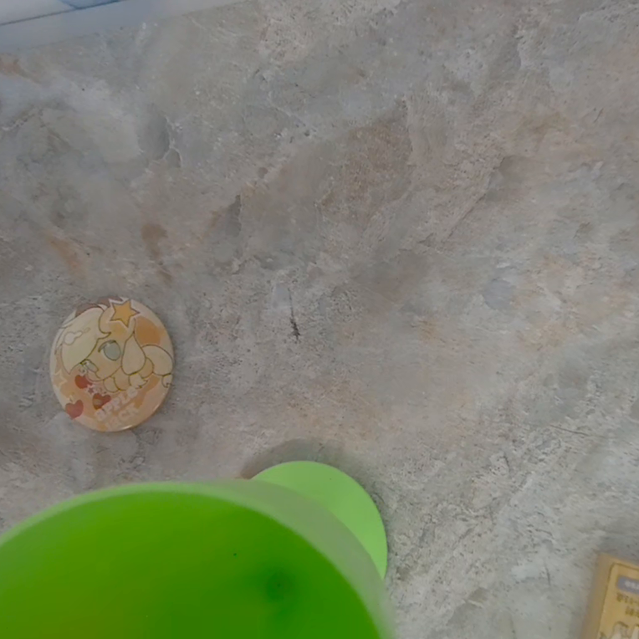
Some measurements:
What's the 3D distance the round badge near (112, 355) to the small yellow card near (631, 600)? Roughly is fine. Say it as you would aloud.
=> twenty-five centimetres
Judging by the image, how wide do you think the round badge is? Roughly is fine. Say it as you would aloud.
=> six centimetres
